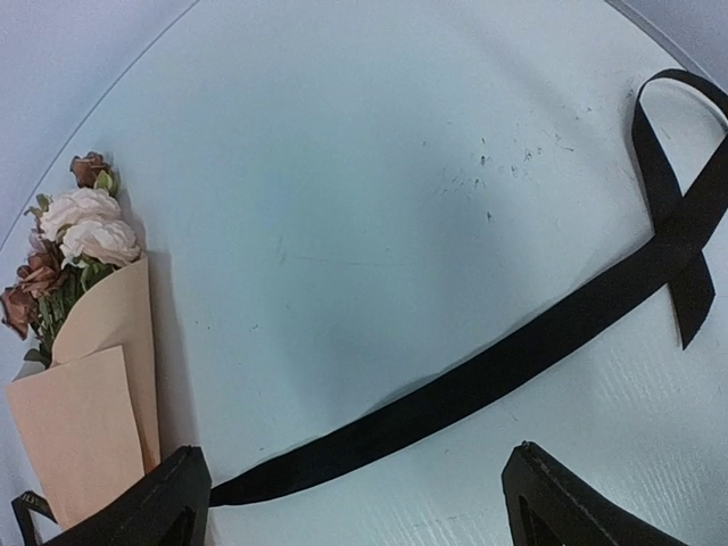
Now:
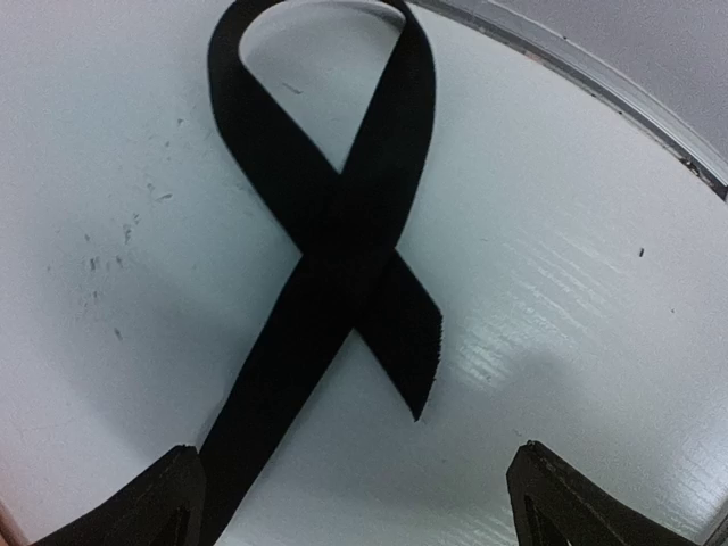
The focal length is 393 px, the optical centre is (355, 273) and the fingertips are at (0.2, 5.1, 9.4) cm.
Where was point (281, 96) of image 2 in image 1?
[659, 134]
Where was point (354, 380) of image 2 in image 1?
[653, 313]
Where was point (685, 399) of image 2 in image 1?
out of view
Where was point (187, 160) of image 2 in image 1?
[590, 136]
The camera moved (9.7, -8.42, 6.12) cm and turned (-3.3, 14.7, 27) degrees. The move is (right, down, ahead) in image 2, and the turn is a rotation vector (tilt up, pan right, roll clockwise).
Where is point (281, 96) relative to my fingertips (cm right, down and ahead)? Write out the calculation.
Same point in image 1: (659, 134)
Lens distortion: too large to triangulate
Estimated depth ≈ 13.1 cm
Right of the camera ≈ -2.7 cm
Down from the camera ≈ -6.5 cm
Offset = (right, down, depth) - fingertips = (-2.7, -6.5, 13.1) - (0.2, 5.1, 9.4) = (-2.9, -11.6, 3.7) cm
Between the fingers? no
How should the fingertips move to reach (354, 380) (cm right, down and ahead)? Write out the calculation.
Same point in image 1: (653, 313)
Lens distortion: too large to triangulate
Estimated depth ≈ 12.5 cm
Right of the camera = (x - centre x) × depth / focal length = (354 - 355) × 12.5 / 393 = 0.0 cm
Down from the camera = (y - centre y) × depth / focal length = (380 - 273) × 12.5 / 393 = 3.4 cm
Offset = (right, down, depth) - fingertips = (0.0, 3.4, 12.5) - (0.2, 5.1, 9.4) = (-0.2, -1.7, 3.1) cm
Between the fingers? no
